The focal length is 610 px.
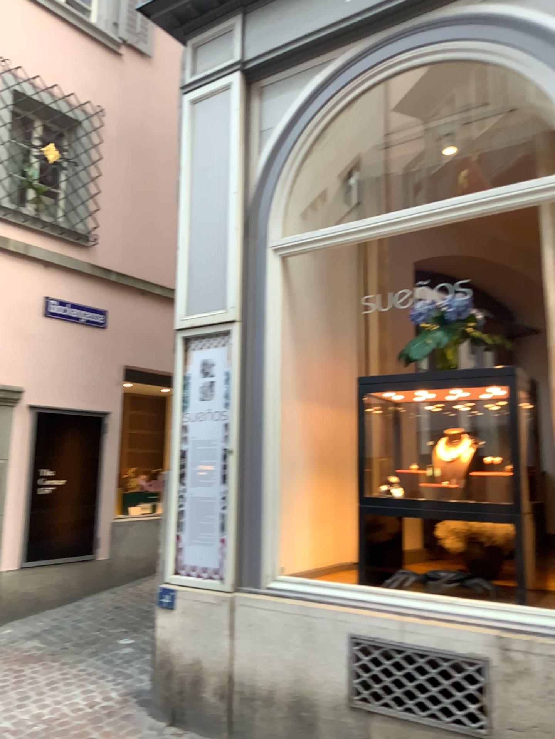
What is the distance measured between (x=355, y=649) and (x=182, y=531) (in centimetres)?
138

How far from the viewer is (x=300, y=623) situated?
127 inches

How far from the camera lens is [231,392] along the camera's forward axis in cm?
373

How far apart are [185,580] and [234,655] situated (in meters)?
0.55

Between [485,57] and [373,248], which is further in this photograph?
[373,248]

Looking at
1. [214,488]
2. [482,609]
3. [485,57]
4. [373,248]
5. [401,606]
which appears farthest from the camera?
[373,248]

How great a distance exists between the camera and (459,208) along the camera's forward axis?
312 cm

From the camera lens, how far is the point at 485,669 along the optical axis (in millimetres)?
2693

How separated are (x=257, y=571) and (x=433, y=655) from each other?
1140 mm

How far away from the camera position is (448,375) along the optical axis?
11.3ft

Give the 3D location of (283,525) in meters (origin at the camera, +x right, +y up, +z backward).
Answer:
(0.04, -0.99, -3.69)

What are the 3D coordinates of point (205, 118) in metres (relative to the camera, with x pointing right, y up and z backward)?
(-0.49, 1.67, -4.20)

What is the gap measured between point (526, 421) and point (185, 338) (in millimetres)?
2067

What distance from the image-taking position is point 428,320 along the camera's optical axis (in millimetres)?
3525

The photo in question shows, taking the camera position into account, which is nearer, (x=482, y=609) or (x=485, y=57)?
(x=482, y=609)

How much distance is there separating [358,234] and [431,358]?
827 millimetres

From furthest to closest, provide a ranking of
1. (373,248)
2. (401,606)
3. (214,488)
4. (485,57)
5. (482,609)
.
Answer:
(373,248) → (214,488) → (485,57) → (401,606) → (482,609)

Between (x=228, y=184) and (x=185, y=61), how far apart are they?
117cm

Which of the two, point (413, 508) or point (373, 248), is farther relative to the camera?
point (373, 248)

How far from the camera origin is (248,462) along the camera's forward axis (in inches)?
143

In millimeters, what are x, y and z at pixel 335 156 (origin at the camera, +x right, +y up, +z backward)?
(387, 1351, -4016)

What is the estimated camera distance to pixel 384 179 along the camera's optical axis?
4461 millimetres

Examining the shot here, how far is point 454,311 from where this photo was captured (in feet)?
11.6
